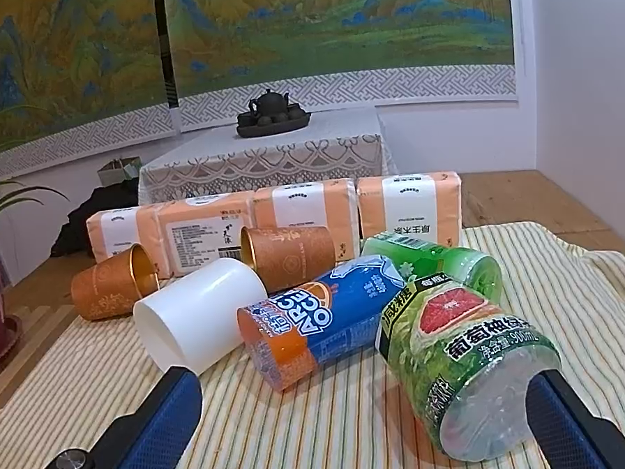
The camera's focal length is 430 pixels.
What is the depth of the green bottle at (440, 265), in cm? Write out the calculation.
Physical size ≈ 12.6 cm
Edge pixels: (363, 247), (501, 279)
Apparent size = sqrt((501 - 363)^2 + (279 - 247)^2) = 142 px
Depth = focal length * physical size / apparent size = 430 * 12.6 / 142 = 38.2 cm
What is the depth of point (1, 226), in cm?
195.7
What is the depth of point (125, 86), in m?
1.643
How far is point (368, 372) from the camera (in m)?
0.319
